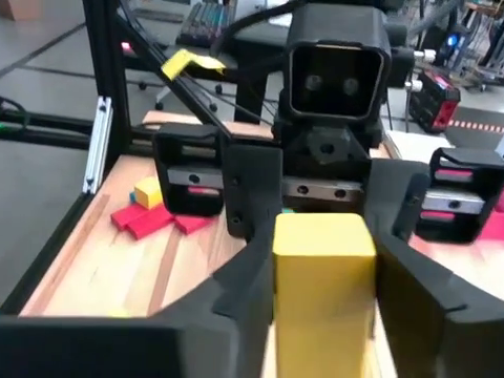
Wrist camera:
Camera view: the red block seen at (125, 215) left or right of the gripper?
Left.

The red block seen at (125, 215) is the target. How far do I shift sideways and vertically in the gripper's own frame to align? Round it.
Left by 0.23 m / down by 0.14 m.

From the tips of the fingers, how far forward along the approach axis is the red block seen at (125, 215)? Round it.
Around 0.33 m.

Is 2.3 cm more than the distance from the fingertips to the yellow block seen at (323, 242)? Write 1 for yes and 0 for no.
1

